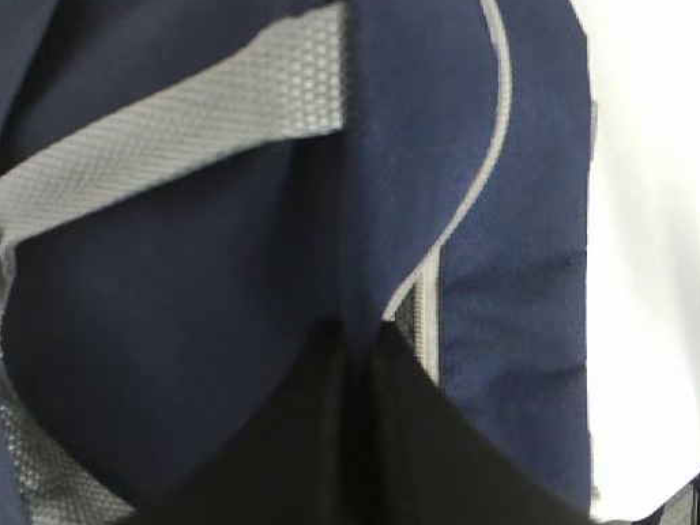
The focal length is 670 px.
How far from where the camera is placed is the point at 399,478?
0.072 meters

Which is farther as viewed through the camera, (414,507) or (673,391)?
(673,391)

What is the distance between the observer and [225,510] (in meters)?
0.063

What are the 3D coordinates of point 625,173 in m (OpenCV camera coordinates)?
(0.199, -0.065, 0.485)

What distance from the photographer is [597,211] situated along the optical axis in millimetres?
472

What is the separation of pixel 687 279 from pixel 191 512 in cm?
54.0

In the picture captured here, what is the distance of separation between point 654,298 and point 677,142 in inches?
4.73

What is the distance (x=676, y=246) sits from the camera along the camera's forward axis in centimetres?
51.8

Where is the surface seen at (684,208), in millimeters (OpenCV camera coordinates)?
(257, -42, 519)

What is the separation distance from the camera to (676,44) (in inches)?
19.75

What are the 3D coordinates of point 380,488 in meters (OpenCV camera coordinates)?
(0.004, 0.027, 0.083)

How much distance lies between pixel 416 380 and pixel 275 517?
0.038 m

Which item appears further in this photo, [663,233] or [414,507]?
[663,233]

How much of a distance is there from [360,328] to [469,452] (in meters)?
0.039

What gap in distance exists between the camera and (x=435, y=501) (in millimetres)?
67

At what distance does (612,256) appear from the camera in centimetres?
48.5

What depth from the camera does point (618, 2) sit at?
1.542ft

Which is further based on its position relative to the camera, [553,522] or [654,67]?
[654,67]

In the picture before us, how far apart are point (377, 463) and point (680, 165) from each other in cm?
50.3

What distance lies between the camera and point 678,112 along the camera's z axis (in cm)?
50.8
